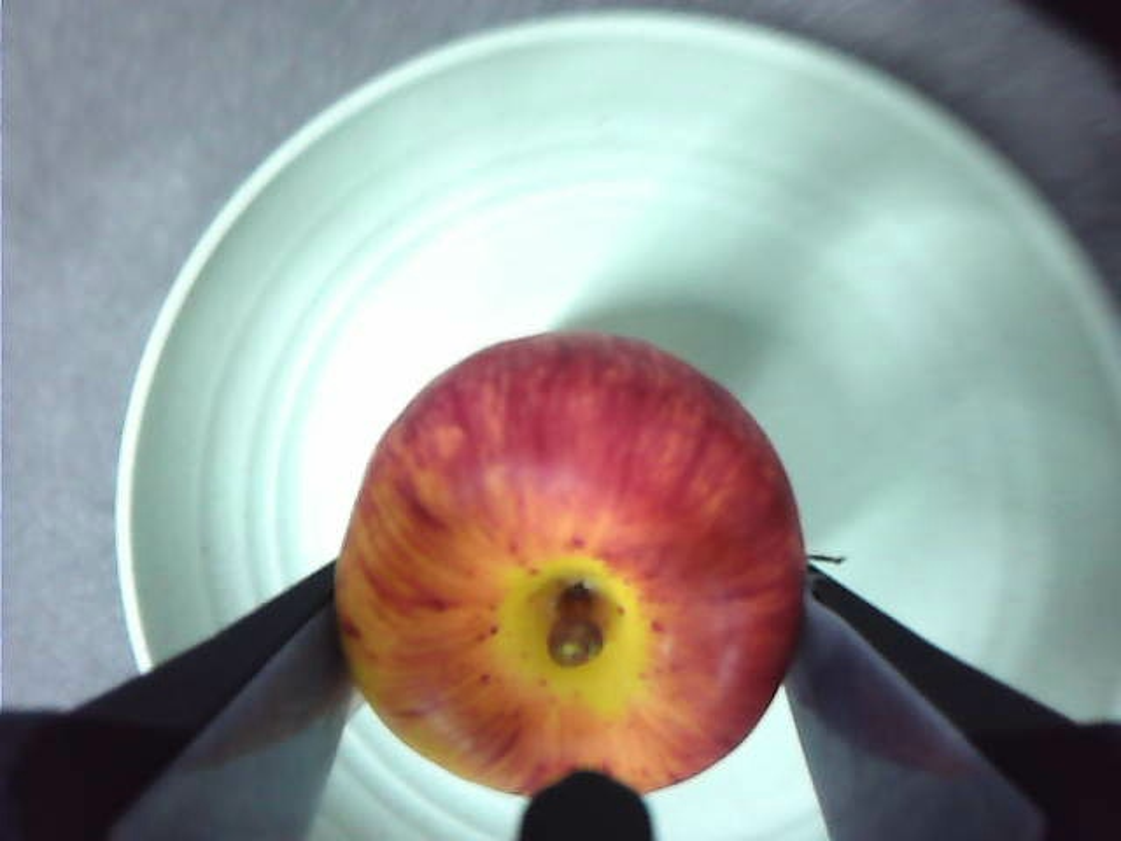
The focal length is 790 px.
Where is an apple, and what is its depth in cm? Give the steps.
Position in the image: (570, 582)
Endpoints: (338, 563), (804, 563)
Span in pixels = 804 - 338 = 466 px
Actual span ~ 6.7 cm
Distance = focal length * actual span / span in pixels = 790 * 6.7 / 466 = 11.4 cm
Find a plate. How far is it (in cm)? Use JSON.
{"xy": [719, 191], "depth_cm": 16.6}
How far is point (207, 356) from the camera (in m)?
0.167
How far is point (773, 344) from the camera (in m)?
0.172
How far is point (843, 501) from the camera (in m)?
0.170
